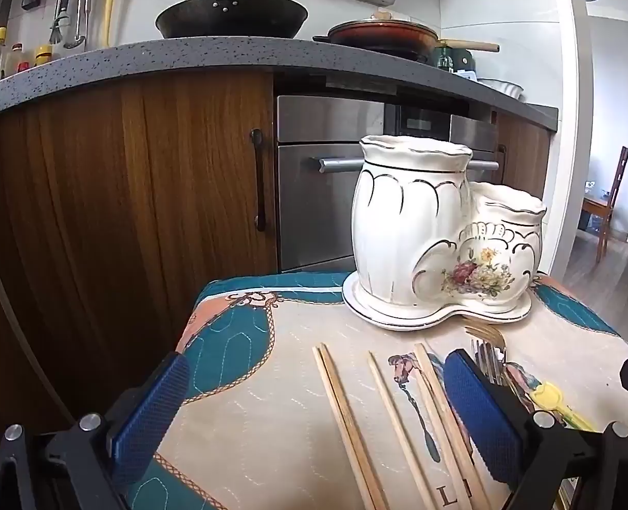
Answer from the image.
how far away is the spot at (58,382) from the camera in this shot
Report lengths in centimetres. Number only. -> 38.4
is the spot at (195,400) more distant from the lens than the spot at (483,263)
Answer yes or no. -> No
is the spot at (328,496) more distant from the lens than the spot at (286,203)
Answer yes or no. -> No
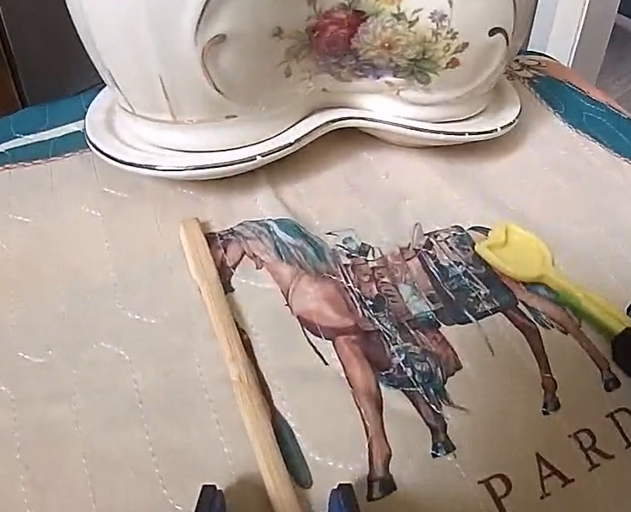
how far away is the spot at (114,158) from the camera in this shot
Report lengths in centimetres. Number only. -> 18.2
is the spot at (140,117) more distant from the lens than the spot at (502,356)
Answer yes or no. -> Yes
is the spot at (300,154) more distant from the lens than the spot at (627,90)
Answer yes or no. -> No
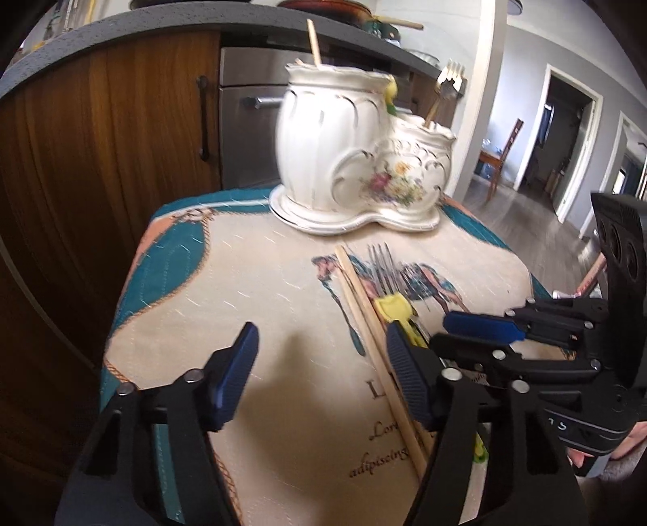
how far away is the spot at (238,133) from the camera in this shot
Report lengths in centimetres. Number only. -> 39.4
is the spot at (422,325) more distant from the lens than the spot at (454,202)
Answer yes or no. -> No
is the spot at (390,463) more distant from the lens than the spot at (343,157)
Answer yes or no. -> No
